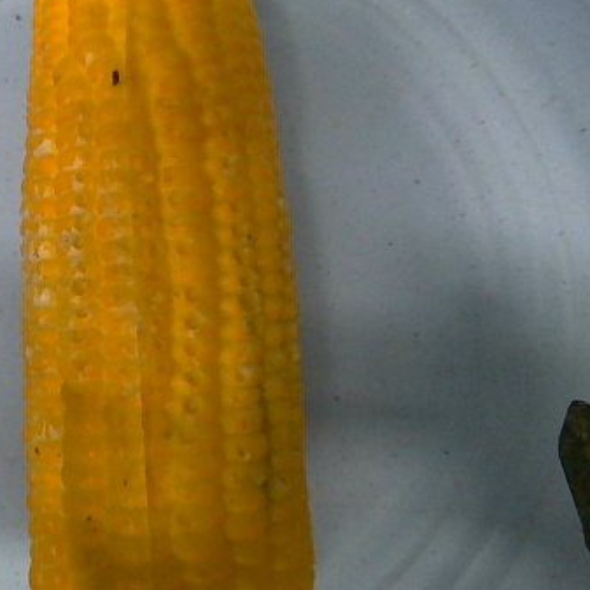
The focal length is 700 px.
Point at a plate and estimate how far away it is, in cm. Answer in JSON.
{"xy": [503, 245], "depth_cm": 14.7}
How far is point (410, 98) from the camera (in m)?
0.15
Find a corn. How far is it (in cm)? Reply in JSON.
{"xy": [172, 550], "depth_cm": 10.2}
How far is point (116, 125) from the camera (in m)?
0.11
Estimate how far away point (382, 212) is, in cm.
15.0
